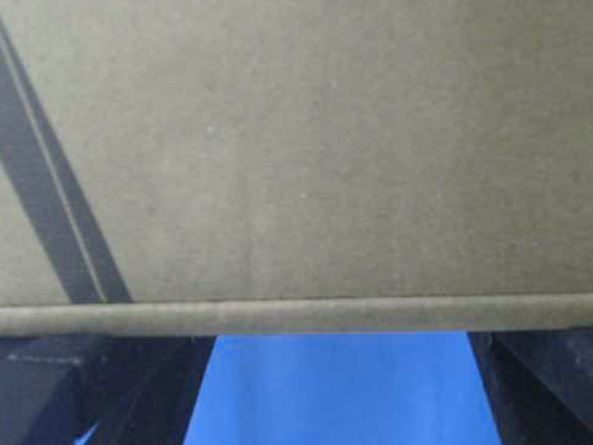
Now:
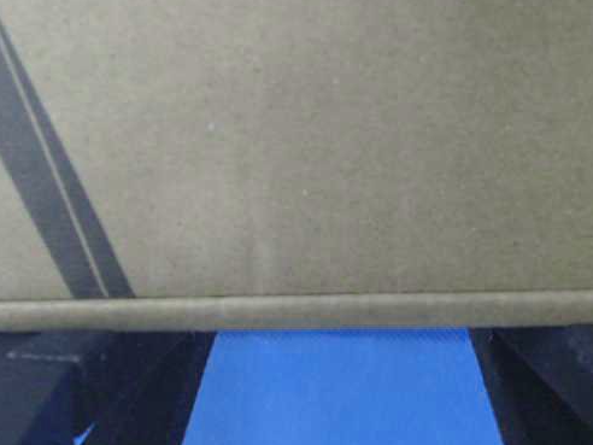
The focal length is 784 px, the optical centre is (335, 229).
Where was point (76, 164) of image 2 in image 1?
moved
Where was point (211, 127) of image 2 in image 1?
moved
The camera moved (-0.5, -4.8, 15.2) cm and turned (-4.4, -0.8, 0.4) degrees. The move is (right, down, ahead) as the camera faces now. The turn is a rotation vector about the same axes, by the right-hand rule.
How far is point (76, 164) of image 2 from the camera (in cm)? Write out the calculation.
Same point in image 1: it moved, so can't triangulate
Estimated depth ~ 8.7 cm
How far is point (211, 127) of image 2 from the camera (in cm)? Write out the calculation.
Same point in image 1: it moved, so can't triangulate
Estimated depth ~ 8.4 cm
